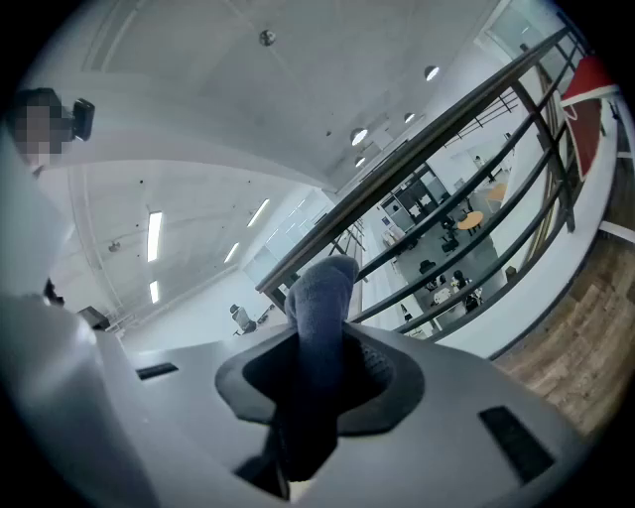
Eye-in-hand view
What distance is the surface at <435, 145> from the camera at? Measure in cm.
40.2cm

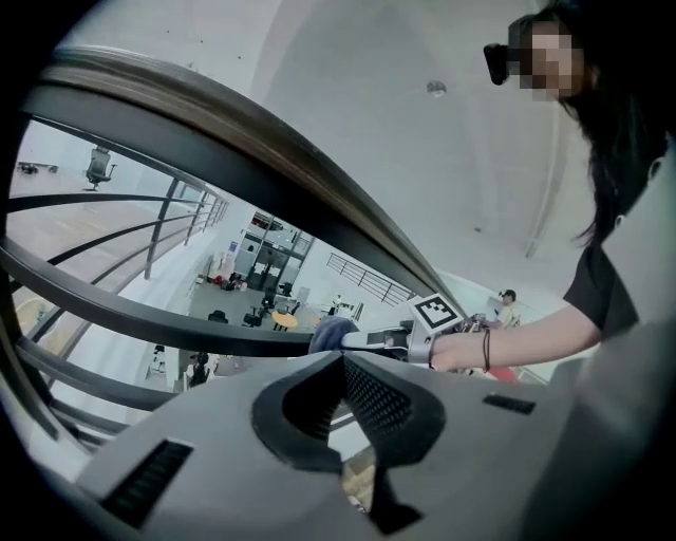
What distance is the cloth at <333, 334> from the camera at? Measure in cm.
28.5cm

